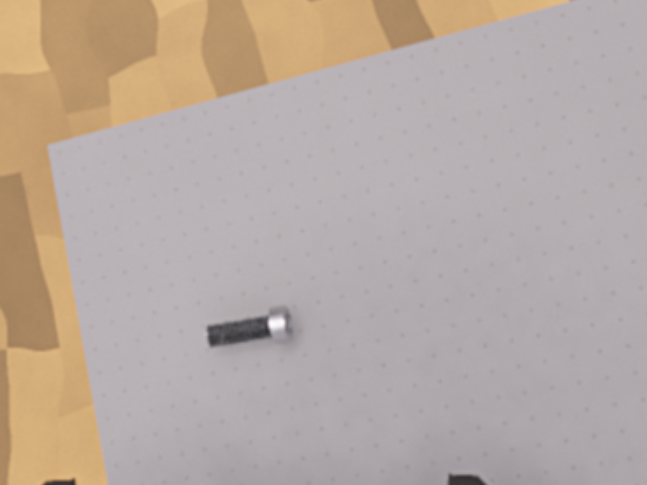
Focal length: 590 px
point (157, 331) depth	25.6 centimetres
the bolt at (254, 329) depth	24.2 centimetres
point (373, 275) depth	24.9 centimetres
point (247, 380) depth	25.2 centimetres
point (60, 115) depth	26.8 centimetres
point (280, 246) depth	25.3 centimetres
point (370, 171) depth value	25.1 centimetres
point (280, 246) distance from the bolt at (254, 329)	3.7 centimetres
